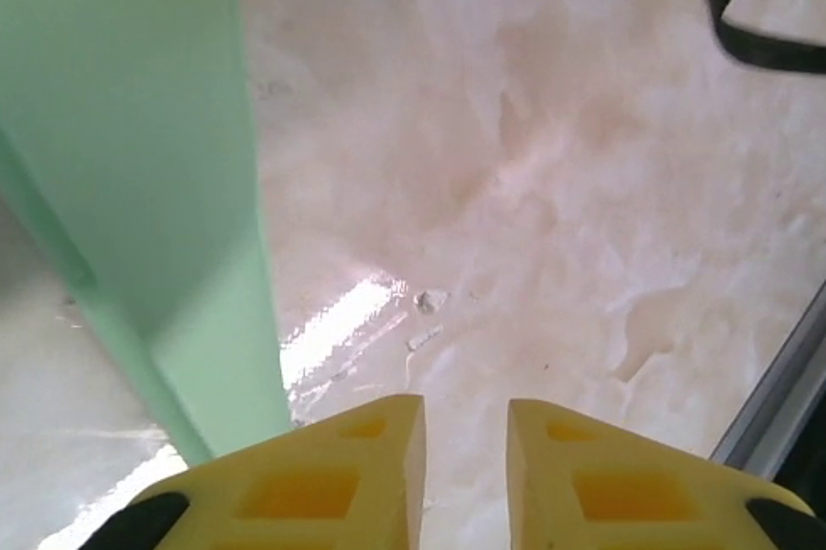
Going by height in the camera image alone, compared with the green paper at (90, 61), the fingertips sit lower.
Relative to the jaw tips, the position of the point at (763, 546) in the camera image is lower.
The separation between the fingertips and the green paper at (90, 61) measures 9.6 cm.
